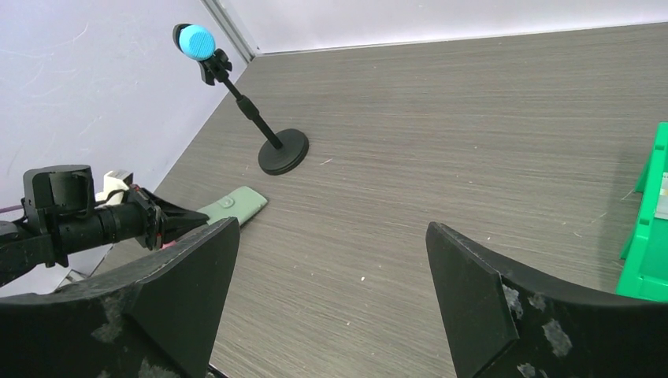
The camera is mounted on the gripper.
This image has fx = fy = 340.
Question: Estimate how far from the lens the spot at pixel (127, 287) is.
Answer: Roughly 0.075m

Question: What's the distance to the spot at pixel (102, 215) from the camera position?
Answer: Roughly 0.477m

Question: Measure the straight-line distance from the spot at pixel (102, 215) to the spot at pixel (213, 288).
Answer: Roughly 0.456m

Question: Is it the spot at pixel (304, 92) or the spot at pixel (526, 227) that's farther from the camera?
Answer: The spot at pixel (304, 92)

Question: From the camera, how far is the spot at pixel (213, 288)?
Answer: Roughly 0.122m

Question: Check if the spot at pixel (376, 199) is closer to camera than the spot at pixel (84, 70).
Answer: Yep

